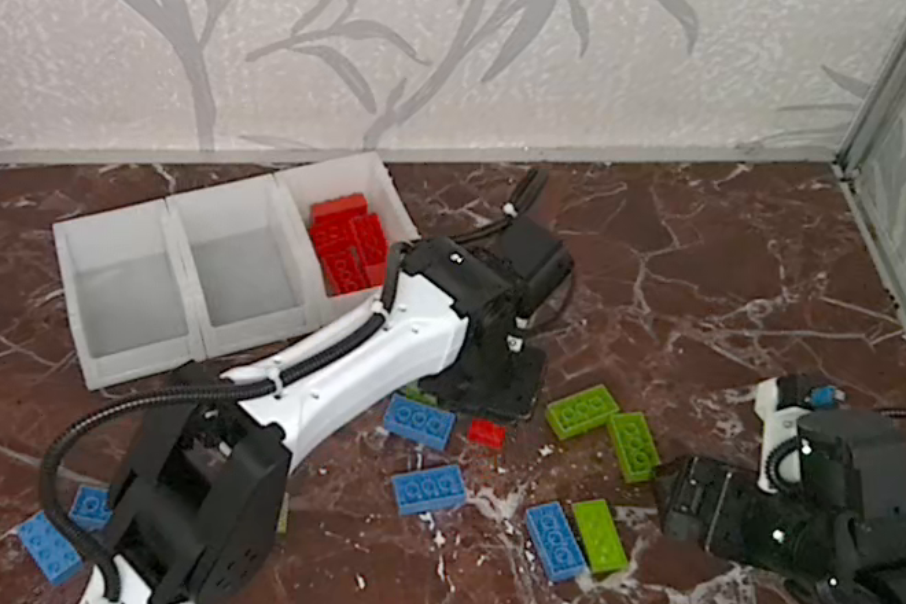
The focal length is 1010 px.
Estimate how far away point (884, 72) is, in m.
1.17
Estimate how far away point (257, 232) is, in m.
1.14
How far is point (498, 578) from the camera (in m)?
0.90
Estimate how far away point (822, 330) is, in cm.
107.5
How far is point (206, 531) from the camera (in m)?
0.58
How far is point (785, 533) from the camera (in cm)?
68.9
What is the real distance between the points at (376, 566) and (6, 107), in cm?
69.7
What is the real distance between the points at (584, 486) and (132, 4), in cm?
68.9
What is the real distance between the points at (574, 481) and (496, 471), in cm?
7.4
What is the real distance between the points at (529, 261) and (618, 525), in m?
0.31
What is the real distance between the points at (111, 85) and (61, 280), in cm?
28.1
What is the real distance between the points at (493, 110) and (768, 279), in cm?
36.7
